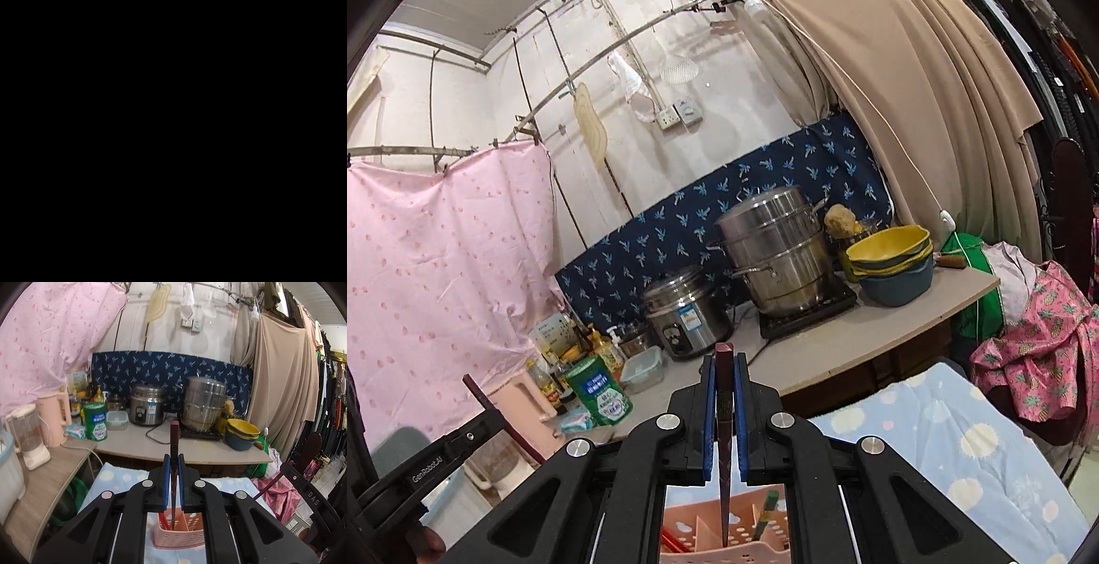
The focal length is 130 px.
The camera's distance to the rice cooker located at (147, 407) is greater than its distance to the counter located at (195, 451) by 4.7 inches.
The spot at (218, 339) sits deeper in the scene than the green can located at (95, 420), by 17.8 inches.
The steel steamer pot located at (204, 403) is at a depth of 29.1 inches.
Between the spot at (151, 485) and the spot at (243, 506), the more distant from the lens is the spot at (151, 485).
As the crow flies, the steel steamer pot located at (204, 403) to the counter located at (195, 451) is 10.6 inches.
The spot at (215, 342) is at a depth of 40.5 inches.
